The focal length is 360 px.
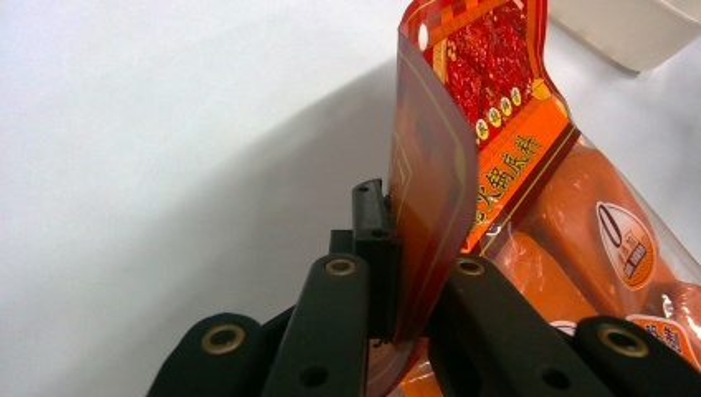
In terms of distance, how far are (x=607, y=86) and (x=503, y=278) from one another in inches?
10.88

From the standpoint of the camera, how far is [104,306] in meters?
0.12

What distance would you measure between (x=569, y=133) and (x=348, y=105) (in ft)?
0.36

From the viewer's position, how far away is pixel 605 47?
0.28 metres

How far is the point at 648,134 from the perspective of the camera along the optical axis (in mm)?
254

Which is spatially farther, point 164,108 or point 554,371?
point 164,108

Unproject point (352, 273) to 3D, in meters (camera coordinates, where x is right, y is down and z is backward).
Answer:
(0.000, 0.015, -0.073)

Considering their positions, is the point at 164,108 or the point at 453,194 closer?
the point at 453,194

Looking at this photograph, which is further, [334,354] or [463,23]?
[463,23]

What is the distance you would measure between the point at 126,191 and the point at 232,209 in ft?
0.14

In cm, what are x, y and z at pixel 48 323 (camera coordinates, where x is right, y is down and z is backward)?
(-10.0, 4.1, -11.8)

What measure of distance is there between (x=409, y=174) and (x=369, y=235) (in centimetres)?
1.7

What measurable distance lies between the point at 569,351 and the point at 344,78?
184 millimetres

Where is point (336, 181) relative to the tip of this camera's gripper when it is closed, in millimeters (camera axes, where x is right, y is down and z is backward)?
(-16, -16, -59)

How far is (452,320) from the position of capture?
0.220 feet

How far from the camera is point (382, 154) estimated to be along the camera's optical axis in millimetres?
187

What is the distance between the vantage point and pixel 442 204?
0.225 feet

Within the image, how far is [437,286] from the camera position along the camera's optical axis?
71 millimetres

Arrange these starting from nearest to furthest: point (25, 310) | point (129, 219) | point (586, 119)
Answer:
1. point (25, 310)
2. point (129, 219)
3. point (586, 119)

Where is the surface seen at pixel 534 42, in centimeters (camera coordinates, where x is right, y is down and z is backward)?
(8.8, -7.5, -17.0)

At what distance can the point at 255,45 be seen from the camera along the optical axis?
0.20 m

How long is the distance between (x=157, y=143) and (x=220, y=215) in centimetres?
4.6

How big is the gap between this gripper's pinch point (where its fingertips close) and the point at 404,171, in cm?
3.1

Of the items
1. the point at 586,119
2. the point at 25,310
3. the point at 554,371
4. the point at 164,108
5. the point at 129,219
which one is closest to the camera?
the point at 554,371

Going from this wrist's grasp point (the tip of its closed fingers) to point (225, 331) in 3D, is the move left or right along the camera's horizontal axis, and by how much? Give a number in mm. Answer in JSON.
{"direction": "left", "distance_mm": 30}

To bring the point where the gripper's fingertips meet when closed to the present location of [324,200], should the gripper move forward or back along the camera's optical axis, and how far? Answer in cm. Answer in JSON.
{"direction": "forward", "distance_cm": 5.2}

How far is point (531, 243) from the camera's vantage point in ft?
0.43
